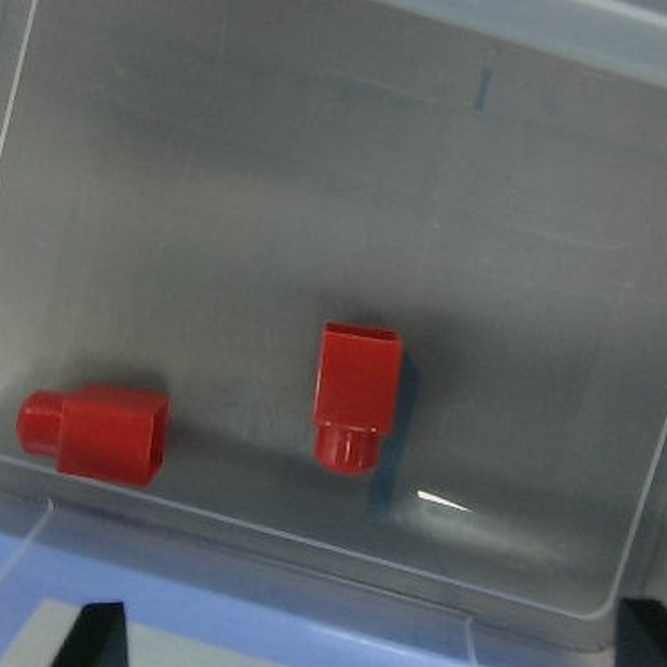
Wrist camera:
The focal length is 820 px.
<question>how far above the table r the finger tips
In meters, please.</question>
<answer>0.200</answer>
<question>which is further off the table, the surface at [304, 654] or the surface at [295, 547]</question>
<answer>surface at [304, 654]</answer>
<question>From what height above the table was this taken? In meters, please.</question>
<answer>0.354</answer>
